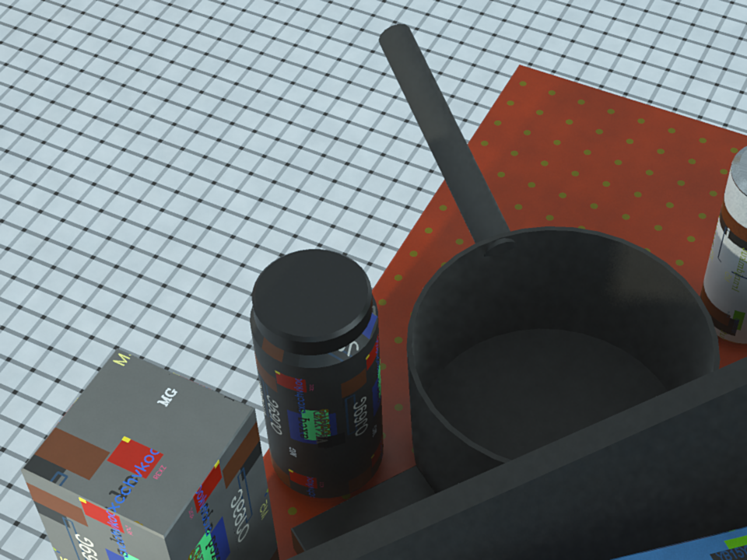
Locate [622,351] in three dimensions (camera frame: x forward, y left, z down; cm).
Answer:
(87.9, -15.5, 4.5)

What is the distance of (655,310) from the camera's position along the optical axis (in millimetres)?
833

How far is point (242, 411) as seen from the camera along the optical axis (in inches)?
23.50

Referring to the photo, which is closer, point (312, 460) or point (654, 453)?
point (654, 453)

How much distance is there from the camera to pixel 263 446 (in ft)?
5.668

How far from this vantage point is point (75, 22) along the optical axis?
7.376 feet

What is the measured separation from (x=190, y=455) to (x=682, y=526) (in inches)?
11.70

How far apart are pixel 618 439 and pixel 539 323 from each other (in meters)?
0.250

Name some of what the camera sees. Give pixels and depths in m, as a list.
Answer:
- pot (531, 318): 0.884 m

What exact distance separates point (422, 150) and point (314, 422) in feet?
4.325

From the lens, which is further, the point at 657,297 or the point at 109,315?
the point at 109,315

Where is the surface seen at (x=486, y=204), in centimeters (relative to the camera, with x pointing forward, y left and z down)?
(83.3, -6.7, -4.5)

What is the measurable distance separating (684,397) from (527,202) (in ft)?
1.088

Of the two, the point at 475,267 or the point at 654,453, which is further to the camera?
the point at 475,267

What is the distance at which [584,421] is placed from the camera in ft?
2.777

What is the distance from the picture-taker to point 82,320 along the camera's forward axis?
186.1 centimetres

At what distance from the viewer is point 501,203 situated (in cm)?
96.8

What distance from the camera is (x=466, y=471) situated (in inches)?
29.65
